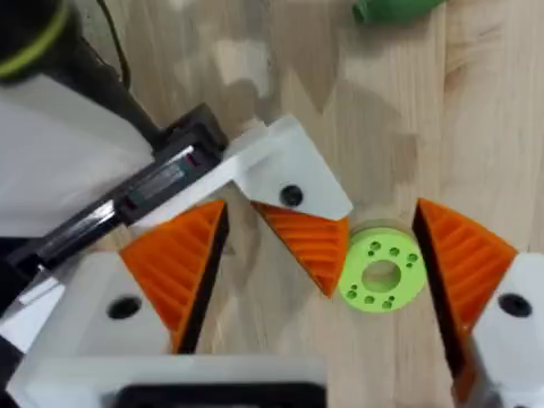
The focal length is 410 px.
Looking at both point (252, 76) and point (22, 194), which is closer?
point (22, 194)

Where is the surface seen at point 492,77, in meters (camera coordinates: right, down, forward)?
(0.186, -0.107, 0.332)

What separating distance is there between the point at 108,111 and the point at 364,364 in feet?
1.312

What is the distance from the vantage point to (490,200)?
0.375m

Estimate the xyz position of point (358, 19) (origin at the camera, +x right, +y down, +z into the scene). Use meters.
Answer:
(0.067, -0.142, 0.313)

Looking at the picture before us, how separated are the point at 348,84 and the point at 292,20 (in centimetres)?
6.7

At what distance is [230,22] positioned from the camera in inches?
12.89

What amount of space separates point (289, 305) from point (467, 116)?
0.827ft

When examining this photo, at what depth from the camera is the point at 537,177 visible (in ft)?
1.195

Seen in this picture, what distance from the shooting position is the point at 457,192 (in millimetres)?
374

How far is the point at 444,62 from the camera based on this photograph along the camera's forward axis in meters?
0.330

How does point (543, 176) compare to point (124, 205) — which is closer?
point (124, 205)

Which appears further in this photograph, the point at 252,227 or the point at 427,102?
the point at 252,227

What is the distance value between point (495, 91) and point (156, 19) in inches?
11.17

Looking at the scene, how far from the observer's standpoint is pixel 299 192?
0.196 m

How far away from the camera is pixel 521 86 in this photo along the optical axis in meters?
0.333

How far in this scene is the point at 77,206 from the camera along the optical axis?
0.580 feet

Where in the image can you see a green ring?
(379,272)
